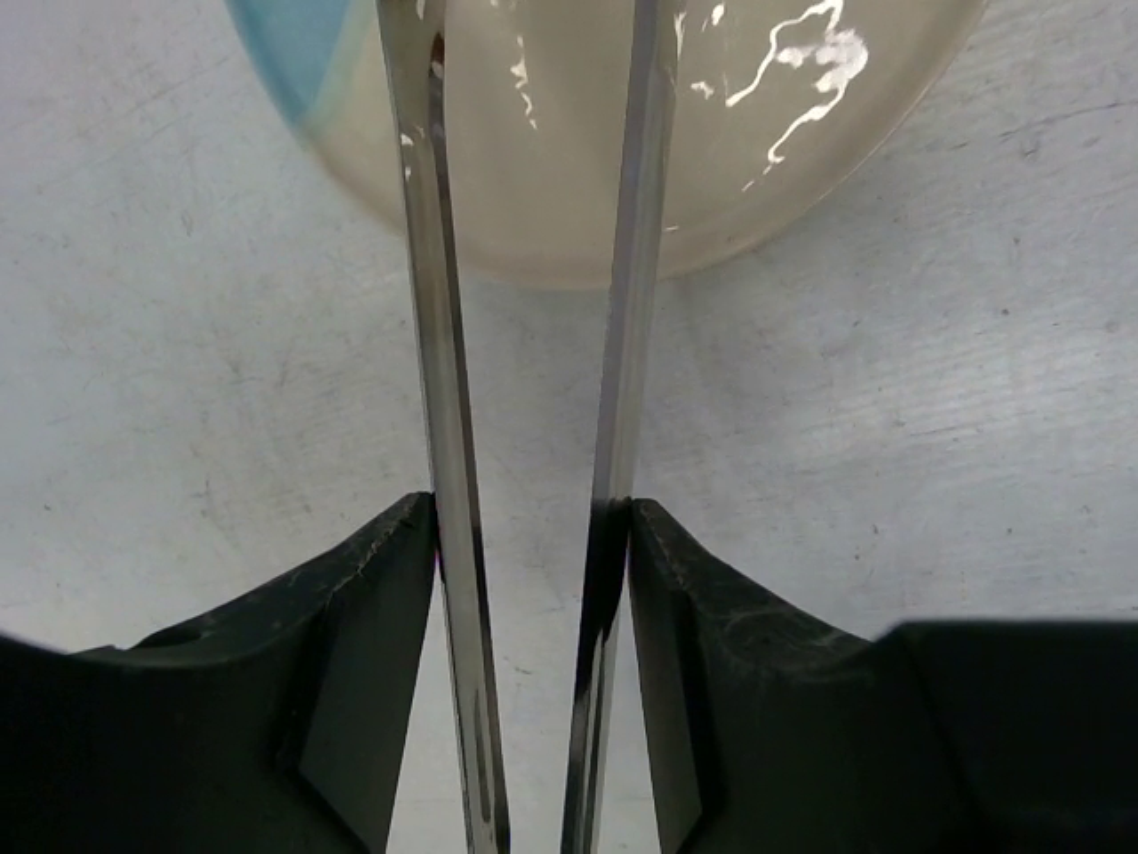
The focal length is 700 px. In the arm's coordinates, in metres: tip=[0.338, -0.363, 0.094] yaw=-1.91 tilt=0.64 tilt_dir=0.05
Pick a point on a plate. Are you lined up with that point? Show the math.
Plate: pixel (795, 88)
Where the gripper would land, going straight down: (608, 415)
Offset right in the image ≈ 0.047 m
Offset up in the image ≈ 0.091 m
Image right, in the arm's axes = (cos(yaw), sin(yaw)) = (cos(-1.91), sin(-1.91)) = (-0.333, -0.943)
Image up, in the arm's axes = (-sin(yaw), cos(yaw)) = (0.943, -0.333)
Move = offset right × image right + offset up × image up = 0.047 × (-0.333, -0.943) + 0.091 × (0.943, -0.333) = (0.070, -0.075) m
Target = tip + move = (0.338, -0.363) + (0.070, -0.075) = (0.408, -0.438) m
Length of the move = √(0.070² + (-0.075)²) = 0.103 m
Lined up (within 0.02 m)? 0.103 ≥ 0.02, so no
